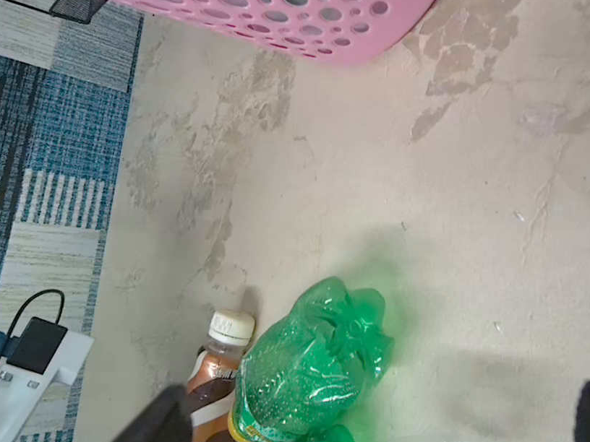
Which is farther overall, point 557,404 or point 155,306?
point 155,306

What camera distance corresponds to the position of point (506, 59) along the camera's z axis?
247 millimetres

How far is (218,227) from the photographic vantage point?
490mm

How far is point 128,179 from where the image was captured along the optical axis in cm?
71.2

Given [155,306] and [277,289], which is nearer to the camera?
[277,289]

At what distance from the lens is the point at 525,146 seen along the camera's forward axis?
0.769ft

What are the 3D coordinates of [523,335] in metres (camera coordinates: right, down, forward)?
(0.110, 0.051, 0.230)

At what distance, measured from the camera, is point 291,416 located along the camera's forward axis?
28.6cm

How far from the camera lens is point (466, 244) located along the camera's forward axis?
0.855 ft

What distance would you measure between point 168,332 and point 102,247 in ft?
1.06

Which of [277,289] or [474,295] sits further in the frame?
[277,289]

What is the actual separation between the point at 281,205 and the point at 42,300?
0.50 meters

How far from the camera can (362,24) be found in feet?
0.96

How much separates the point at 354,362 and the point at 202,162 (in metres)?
0.33

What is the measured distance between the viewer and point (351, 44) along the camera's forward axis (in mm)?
308

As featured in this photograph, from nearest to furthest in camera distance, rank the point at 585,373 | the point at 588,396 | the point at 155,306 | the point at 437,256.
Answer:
the point at 588,396
the point at 585,373
the point at 437,256
the point at 155,306

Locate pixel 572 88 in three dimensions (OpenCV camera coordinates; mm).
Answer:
(137, -60, 216)

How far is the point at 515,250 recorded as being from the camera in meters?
0.24

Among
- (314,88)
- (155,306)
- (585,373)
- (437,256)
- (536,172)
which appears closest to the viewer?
(585,373)

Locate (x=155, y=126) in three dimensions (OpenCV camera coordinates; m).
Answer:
(-0.175, -0.120, 0.665)

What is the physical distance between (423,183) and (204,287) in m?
0.27

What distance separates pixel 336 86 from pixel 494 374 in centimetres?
22.1

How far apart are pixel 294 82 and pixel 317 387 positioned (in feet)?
0.79
